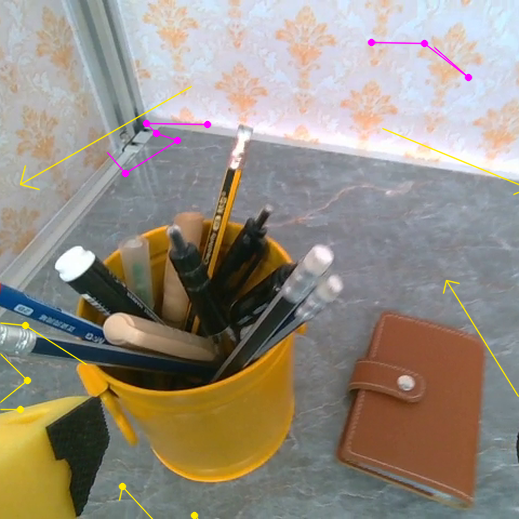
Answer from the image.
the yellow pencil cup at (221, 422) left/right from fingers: Left: 3.9 cm
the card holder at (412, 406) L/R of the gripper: Right
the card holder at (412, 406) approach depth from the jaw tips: 12.0 cm
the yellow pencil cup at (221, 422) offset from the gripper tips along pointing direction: 6.5 cm
